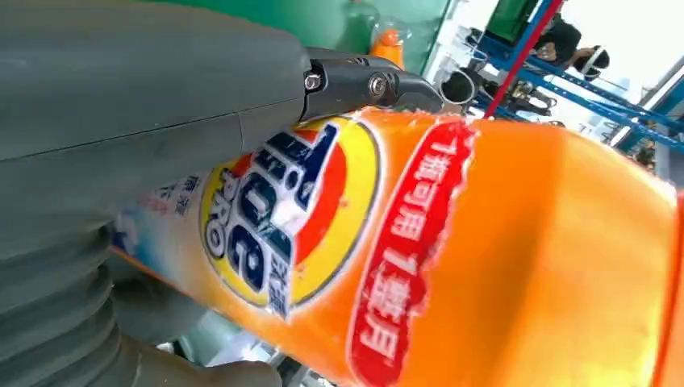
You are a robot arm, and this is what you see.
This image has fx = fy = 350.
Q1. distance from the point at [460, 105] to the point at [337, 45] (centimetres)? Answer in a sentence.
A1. They're about 60.1 cm apart.

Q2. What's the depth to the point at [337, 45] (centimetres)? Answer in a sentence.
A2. I'd estimate 49.8 cm.

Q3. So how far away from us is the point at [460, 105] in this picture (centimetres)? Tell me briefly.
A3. About 99.2 cm from the camera.

